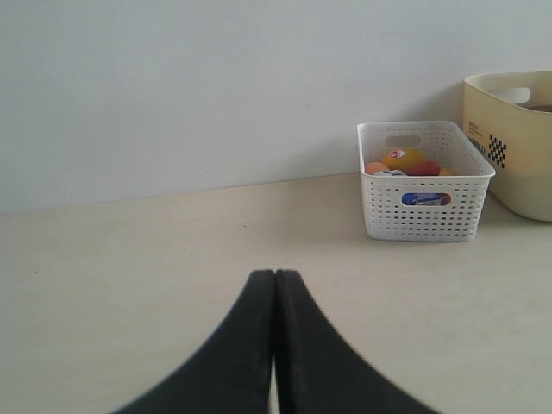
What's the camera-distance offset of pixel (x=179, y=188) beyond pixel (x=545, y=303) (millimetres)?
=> 276 millimetres more distance.
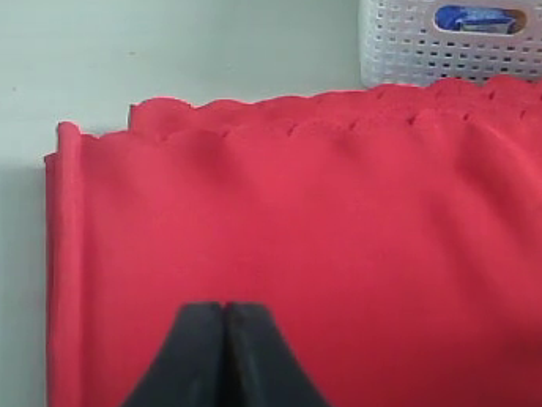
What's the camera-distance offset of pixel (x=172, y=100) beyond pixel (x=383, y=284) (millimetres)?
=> 89 millimetres more distance.
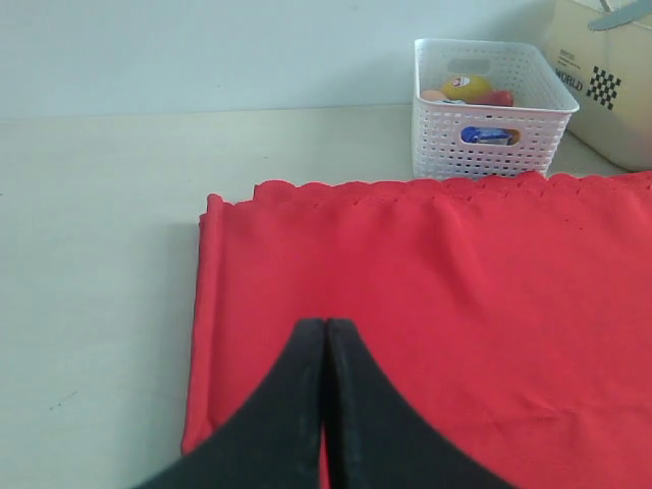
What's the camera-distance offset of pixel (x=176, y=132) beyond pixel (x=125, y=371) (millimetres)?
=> 280 millimetres more distance.
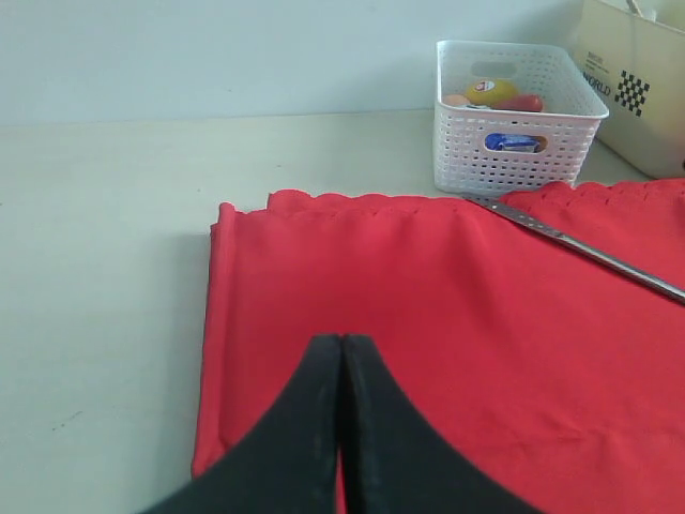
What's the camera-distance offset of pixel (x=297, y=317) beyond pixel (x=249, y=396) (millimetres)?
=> 52 millimetres more distance.
